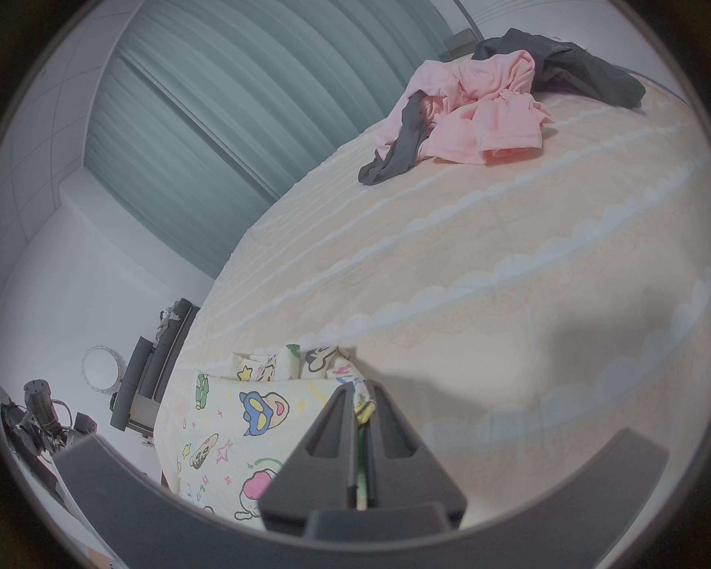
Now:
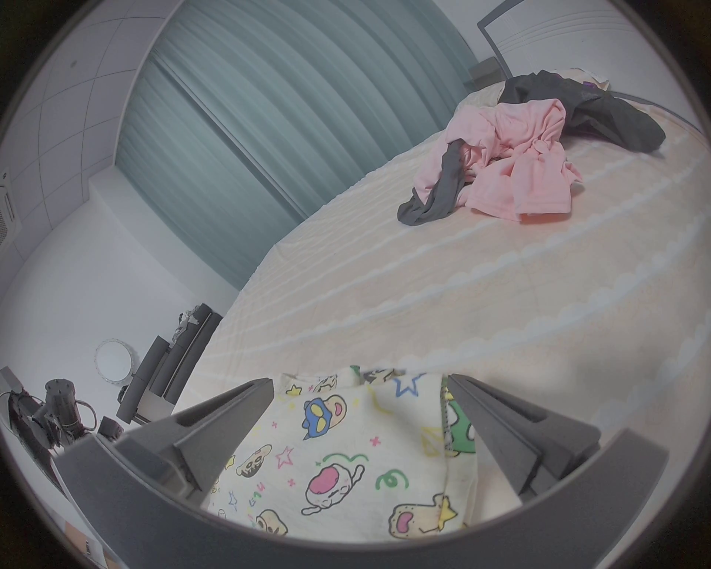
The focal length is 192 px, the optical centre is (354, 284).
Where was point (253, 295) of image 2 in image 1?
[225, 281]
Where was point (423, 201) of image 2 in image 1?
[383, 158]
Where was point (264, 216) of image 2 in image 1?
[236, 201]
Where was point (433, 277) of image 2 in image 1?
[388, 229]
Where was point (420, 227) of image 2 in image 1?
[380, 185]
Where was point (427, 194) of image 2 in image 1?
[387, 150]
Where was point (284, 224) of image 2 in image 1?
[255, 205]
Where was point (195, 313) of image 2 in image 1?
[175, 309]
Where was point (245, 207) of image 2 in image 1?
[216, 194]
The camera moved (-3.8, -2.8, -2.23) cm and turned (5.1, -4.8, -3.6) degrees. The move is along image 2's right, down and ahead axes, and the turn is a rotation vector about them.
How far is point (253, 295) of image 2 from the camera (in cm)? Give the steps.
In image 1: (225, 281)
Lens distortion: too large to triangulate
Depth by eye ≈ 75.7 cm
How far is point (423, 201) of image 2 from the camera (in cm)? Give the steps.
In image 1: (383, 158)
Lens distortion: too large to triangulate
Depth by eye ≈ 30.9 cm
